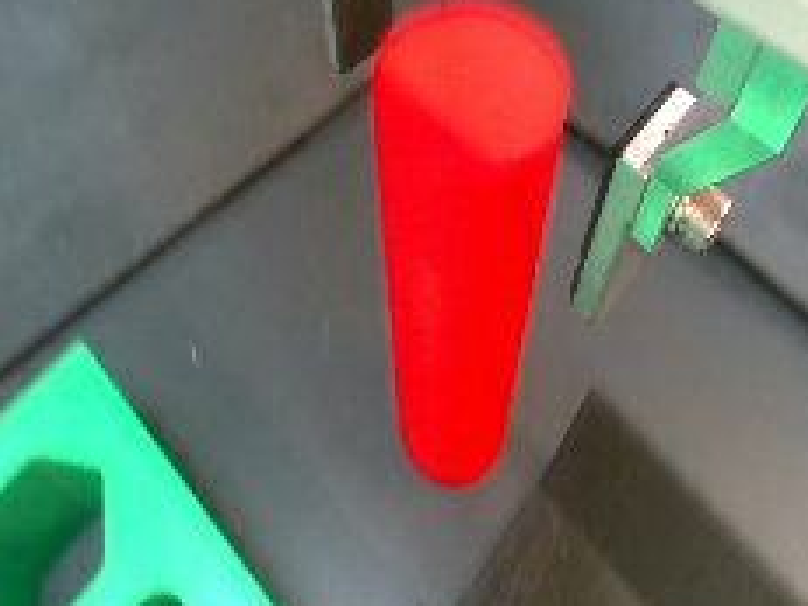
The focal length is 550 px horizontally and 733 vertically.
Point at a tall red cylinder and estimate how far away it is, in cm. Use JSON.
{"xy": [470, 96], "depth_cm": 13.2}
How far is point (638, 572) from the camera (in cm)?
21.4
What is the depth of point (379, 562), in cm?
22.8
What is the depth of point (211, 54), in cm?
30.4
